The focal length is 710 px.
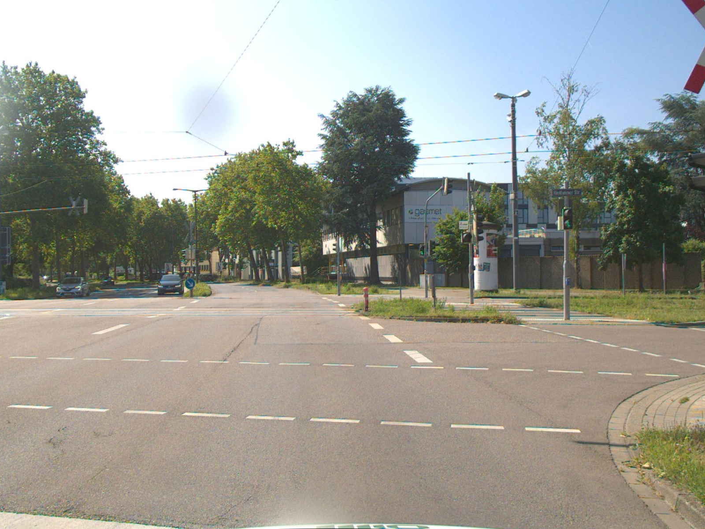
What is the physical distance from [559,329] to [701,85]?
9134 mm

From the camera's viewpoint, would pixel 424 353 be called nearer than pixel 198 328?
Yes

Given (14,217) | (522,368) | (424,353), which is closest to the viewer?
(522,368)

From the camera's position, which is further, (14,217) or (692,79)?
(14,217)

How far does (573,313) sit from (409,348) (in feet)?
35.7

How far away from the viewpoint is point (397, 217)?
6982cm

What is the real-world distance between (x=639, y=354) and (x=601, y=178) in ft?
119

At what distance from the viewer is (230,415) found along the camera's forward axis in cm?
750

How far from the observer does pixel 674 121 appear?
73.2 metres

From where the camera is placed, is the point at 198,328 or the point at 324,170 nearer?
the point at 198,328

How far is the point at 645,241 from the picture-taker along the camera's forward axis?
1663 inches

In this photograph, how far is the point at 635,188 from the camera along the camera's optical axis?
1683 inches

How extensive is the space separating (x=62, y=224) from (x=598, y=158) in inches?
1749

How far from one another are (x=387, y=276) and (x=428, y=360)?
6231 cm

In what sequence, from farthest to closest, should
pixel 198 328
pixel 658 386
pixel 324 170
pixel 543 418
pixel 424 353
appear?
pixel 324 170 > pixel 198 328 > pixel 424 353 > pixel 658 386 > pixel 543 418

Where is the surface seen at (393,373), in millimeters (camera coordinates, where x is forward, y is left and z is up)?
(10451, -595, -1525)

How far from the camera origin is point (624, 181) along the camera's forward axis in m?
43.4

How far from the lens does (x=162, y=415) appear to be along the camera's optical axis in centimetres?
729

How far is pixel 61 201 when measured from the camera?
183ft

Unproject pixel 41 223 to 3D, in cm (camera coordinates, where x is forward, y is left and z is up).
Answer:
(5478, 2420, 303)

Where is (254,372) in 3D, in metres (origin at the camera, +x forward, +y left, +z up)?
(10.47, 1.45, -1.52)

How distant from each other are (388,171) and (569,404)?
5753 centimetres

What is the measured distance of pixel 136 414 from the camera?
742 cm
